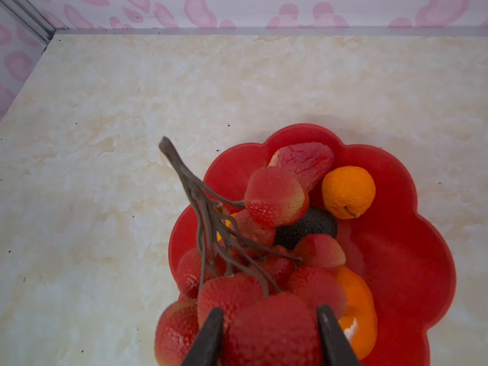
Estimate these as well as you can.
Query: If this photo were flipped upside down, would the strawberry at (270, 361) appear above the small orange at (347, 187)? Return JSON.
Result: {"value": "yes"}
Query: Scanning this image left to right, as in English, would you reach the small orange at (347, 187) after or before the centre? Return JSON.
Result: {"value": "after"}
Query: If this shot were displayed unmirrored, unlike a selfie preview, is the strawberry at (270, 361) on the left or right of the small orange at (347, 187)? Return JSON.
Result: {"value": "left"}
Query: If the camera moved only as far as the strawberry at (270, 361) is away, would it still fall short of the small orange at (347, 187)? Return JSON.
Result: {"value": "yes"}
Query: If the robot was trying to centre the fruit bowl at (396, 250), did its aim overshoot to the left? Return JSON.
Result: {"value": "yes"}
Query: Towing the small orange at (347, 187) and the strawberry at (270, 361) away from the lens together, is the strawberry at (270, 361) the trailing one? Return JSON.
Result: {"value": "yes"}
